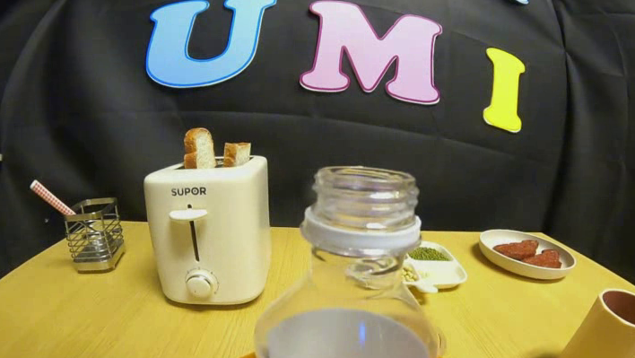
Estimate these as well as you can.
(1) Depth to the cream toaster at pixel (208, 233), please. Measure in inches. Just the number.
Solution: 9.9
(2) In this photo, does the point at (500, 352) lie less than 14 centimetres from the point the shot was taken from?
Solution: no
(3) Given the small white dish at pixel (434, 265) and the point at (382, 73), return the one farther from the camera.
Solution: point at (382, 73)
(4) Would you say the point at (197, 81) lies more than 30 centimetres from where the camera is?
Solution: yes
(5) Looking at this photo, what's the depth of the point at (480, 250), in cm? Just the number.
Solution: 47.6
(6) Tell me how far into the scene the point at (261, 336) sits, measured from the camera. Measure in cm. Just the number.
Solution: 7.9
